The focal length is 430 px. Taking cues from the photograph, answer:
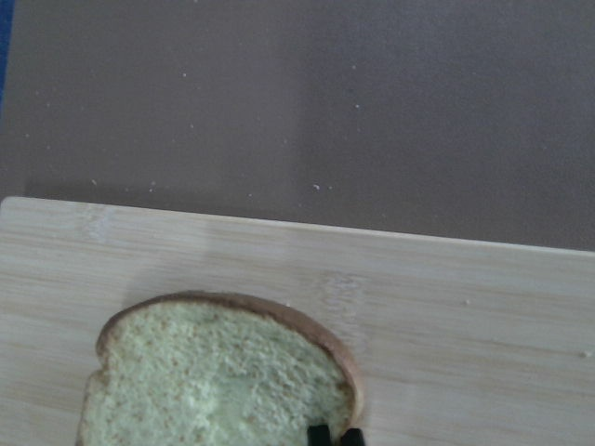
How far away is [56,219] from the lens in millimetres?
196

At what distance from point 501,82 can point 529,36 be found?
0.021 m

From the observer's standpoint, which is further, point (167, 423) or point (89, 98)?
point (89, 98)

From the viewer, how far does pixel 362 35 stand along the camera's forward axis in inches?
7.25

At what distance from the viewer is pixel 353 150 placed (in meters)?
0.184

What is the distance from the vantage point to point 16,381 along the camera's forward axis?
0.197 m

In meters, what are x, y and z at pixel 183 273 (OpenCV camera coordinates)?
(-0.049, 0.022, 0.182)

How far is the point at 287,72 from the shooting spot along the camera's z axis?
0.191 metres

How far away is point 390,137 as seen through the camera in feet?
0.593

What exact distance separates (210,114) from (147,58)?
0.044 metres

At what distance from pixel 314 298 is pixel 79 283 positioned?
0.350 ft

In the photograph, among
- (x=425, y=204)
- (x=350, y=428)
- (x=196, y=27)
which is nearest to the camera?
(x=350, y=428)

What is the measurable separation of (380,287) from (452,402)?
0.049 m

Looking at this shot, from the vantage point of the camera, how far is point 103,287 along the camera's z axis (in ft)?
0.621

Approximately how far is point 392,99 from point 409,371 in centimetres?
10.9

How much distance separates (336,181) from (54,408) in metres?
0.161

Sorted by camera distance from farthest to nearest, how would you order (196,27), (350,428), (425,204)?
(196,27) > (425,204) > (350,428)

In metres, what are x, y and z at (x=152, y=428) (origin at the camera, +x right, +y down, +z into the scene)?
(-0.055, 0.078, 0.161)

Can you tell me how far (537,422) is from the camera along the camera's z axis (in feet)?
0.501

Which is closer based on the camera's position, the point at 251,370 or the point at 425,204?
the point at 251,370

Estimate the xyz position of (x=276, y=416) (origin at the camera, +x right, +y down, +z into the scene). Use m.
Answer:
(-0.008, 0.070, 0.154)

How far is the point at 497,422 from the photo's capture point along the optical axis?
0.155 meters

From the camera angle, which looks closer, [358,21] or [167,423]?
[167,423]
